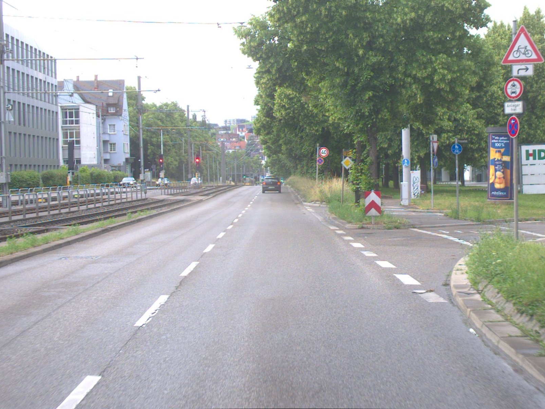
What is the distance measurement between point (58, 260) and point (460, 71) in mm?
19133

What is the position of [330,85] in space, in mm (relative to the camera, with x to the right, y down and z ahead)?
(2129, -4338, 42633)

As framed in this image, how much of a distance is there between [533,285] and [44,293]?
251 inches

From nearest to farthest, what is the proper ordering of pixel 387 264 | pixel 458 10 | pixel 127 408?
pixel 127 408 < pixel 387 264 < pixel 458 10

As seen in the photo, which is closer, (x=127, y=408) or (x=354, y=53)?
(x=127, y=408)

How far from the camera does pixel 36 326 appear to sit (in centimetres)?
1221

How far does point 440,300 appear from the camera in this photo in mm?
14782

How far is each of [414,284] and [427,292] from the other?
1.12 m

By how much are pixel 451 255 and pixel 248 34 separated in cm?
1705

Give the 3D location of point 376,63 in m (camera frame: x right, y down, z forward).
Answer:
(3.33, -4.47, 37.34)

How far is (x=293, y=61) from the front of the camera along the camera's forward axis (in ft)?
127

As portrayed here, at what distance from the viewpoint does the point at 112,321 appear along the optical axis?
1253cm

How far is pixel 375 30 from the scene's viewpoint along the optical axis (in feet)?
123

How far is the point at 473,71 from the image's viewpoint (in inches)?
1470

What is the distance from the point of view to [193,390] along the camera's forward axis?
8745 mm

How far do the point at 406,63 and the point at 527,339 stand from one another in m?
27.6

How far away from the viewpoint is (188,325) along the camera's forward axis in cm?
1228

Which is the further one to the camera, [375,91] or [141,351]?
[375,91]

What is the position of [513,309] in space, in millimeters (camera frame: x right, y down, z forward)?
(2547, 1102, 12317)

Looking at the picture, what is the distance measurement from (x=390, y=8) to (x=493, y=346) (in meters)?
28.6

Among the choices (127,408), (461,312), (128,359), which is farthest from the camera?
(461,312)

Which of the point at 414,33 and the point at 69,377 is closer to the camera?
the point at 69,377

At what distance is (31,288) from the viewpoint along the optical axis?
16353 millimetres
